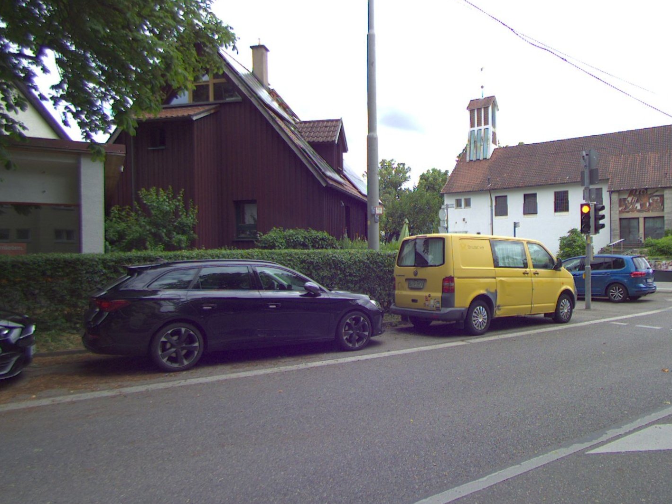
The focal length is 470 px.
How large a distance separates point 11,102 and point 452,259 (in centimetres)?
802

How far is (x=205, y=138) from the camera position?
16716mm

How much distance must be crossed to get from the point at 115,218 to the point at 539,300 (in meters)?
12.8

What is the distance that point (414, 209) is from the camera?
20884mm

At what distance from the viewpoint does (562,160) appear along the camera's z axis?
48841 millimetres

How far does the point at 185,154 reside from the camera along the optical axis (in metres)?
16.0

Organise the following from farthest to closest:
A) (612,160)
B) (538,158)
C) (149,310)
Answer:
(538,158) > (612,160) > (149,310)

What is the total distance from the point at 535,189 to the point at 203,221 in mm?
42079

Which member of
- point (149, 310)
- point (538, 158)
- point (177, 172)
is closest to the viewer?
point (149, 310)

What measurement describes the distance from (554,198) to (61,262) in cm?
4876

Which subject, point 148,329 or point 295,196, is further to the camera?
point 295,196

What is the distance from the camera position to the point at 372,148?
509 inches

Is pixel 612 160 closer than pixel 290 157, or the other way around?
pixel 290 157

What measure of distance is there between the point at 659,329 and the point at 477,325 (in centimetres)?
369

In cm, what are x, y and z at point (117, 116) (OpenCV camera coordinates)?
(-345, -209, 784)

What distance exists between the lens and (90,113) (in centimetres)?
875

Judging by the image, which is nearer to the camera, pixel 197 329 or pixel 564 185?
pixel 197 329

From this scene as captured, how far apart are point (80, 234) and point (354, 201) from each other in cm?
1080

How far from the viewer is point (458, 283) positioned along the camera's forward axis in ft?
28.6

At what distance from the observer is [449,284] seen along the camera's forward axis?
28.3ft

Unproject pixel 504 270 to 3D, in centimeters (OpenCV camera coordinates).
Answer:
(350, 37, 941)

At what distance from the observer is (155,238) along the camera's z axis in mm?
15022

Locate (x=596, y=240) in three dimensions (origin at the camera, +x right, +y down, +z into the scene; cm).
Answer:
(2655, -116, 4527)
